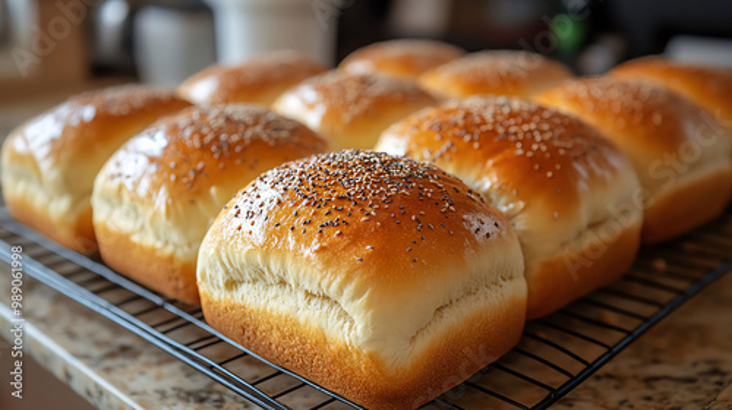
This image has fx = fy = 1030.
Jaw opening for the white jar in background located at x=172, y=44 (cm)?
The real-world width of the white jar in background located at x=172, y=44 is close to 8.9 cm.
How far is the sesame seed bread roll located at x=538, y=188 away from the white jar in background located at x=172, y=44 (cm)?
The distance separating the sesame seed bread roll located at x=538, y=188 and the white jar in background located at x=172, y=44 is roughly 66.9 cm.
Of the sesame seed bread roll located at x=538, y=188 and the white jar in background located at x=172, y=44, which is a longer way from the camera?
Depth comparison of the sesame seed bread roll located at x=538, y=188 and the white jar in background located at x=172, y=44: the farther is the white jar in background.
